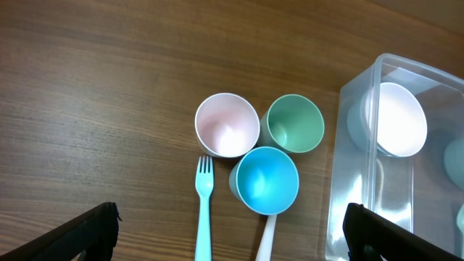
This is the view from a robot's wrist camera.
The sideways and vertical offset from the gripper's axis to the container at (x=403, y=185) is 29.9 centimeters right and 19.3 centimeters down.
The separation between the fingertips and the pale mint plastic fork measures 23.7 centimeters.
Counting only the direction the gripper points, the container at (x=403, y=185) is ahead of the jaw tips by 25.4 centimeters.
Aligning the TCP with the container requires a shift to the right.
